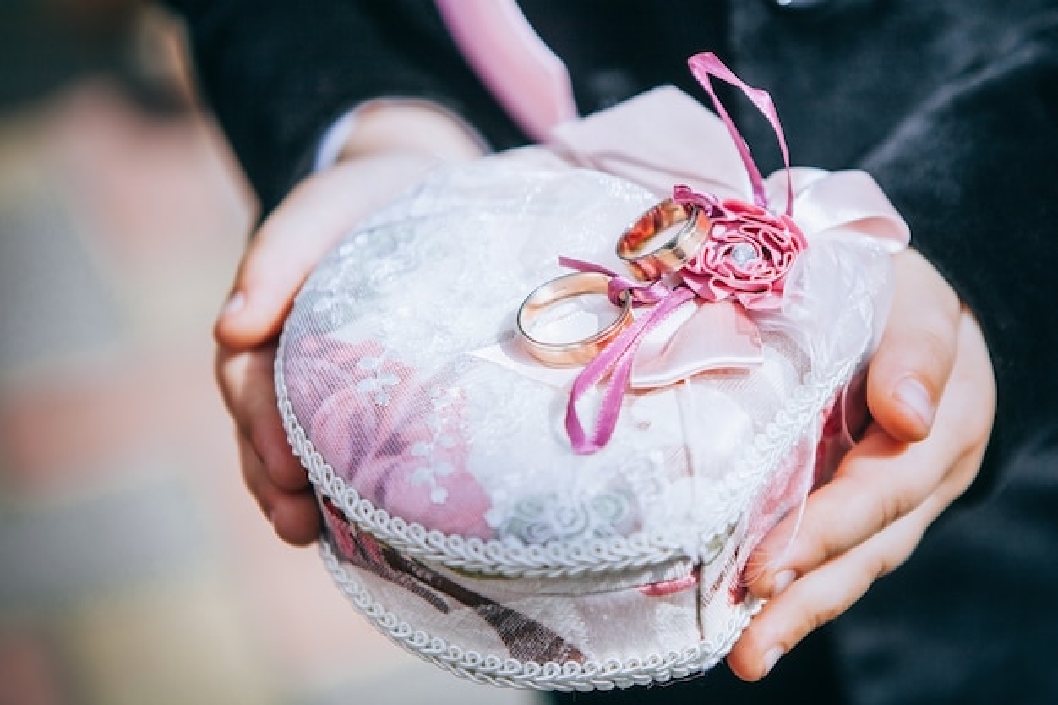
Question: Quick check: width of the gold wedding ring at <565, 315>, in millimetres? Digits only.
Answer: 20

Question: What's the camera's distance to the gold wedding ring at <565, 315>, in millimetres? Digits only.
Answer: 308

